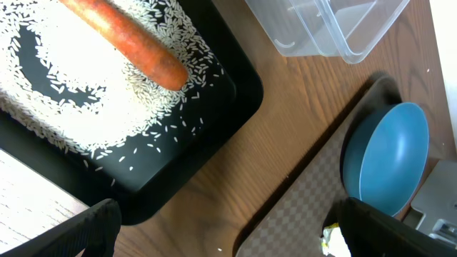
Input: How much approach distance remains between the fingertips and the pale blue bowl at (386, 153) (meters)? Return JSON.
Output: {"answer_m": 0.294}
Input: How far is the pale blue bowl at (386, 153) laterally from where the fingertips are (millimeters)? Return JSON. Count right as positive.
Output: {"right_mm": 292}
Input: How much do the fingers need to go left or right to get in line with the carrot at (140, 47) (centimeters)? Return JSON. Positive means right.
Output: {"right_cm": -7.2}
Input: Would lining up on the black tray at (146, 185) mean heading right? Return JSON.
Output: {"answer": false}
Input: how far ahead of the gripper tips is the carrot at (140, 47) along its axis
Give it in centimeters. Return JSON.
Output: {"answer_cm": 12.5}
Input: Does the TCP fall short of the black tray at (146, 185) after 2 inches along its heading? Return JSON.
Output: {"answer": true}
